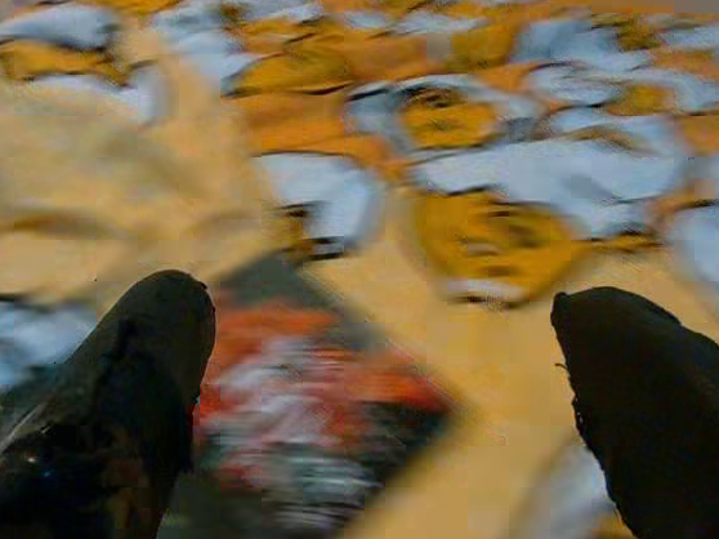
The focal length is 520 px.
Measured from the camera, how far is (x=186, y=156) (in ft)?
1.079

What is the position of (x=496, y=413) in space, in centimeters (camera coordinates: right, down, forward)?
(6.5, 6.8, 25.2)

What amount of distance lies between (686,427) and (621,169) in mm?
414

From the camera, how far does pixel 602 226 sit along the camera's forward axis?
37.5cm

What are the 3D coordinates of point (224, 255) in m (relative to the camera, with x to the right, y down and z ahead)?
(-0.079, -0.008, 0.302)

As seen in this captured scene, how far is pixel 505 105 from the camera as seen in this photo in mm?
528

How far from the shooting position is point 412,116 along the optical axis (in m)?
0.497

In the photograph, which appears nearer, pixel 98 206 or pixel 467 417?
pixel 467 417

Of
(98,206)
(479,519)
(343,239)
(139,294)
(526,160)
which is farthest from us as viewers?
(526,160)

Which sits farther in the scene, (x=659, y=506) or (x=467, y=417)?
(x=467, y=417)

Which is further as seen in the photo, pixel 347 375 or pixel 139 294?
pixel 347 375

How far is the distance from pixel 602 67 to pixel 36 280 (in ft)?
2.084

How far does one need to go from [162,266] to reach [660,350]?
0.262 meters

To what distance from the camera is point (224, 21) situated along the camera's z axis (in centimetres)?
67.0

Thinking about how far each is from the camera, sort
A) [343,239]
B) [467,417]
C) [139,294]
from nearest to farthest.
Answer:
[139,294] → [467,417] → [343,239]

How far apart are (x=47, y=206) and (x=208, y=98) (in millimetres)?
147

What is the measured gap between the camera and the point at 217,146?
1.130ft

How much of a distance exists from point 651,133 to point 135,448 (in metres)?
0.544

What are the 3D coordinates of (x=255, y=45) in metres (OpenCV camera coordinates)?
(-0.124, -0.266, 0.611)

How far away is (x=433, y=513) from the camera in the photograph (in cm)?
21.6

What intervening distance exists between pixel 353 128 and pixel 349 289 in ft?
0.692

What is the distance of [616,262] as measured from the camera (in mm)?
346

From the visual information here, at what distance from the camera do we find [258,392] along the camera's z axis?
24.7 centimetres
